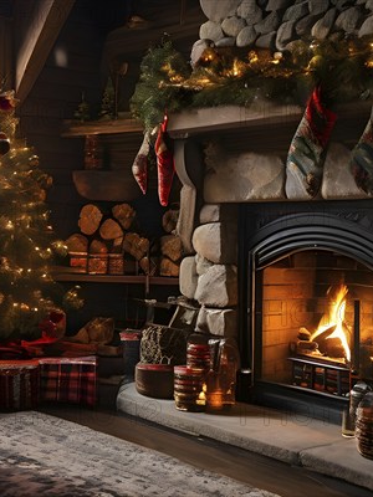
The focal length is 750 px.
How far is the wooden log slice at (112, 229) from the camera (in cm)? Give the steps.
Opposite edges: (98, 230), (123, 230)
True size ≈ 17.2 cm
Apparent size = 123 − 98 = 25 px
Depth = focal length × true size ÷ apparent size = 750 × 17.2 ÷ 25 = 516.0 cm
